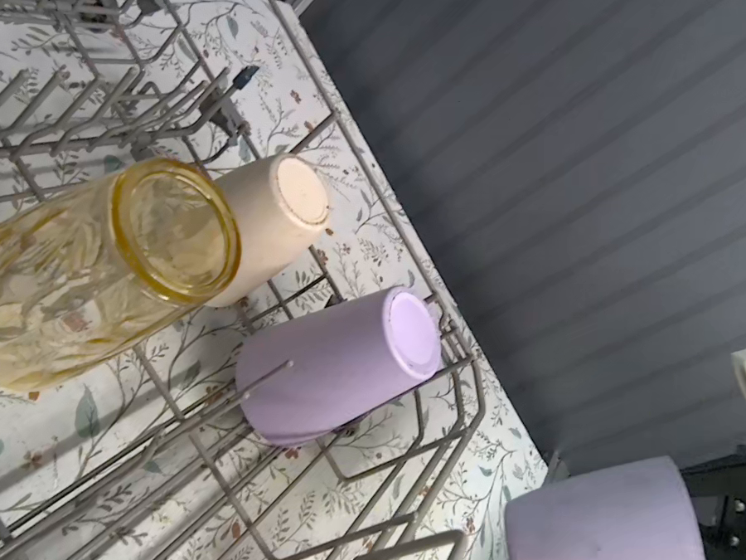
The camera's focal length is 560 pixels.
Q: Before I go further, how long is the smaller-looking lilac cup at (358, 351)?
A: 14.4 cm.
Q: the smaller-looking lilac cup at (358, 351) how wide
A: 7.1 cm.
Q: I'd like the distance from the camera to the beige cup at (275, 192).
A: 34.6 cm.
